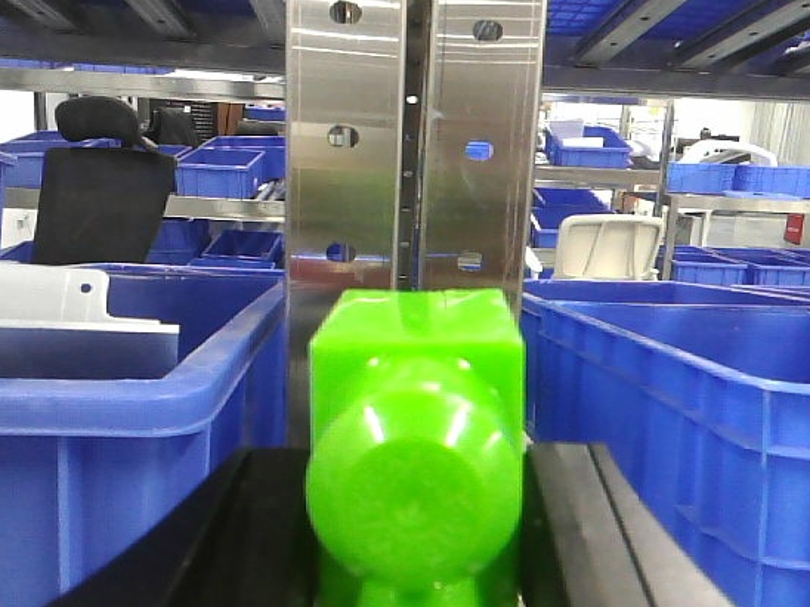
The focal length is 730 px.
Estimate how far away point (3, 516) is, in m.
0.227
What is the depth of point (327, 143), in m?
0.286
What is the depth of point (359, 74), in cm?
28.1
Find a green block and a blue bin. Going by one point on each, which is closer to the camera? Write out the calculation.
Green block: pixel (417, 371), depth: about 9.6 cm
Blue bin: pixel (65, 467), depth: about 21.8 cm
Depths: 9.6 < 21.8
Answer: green block
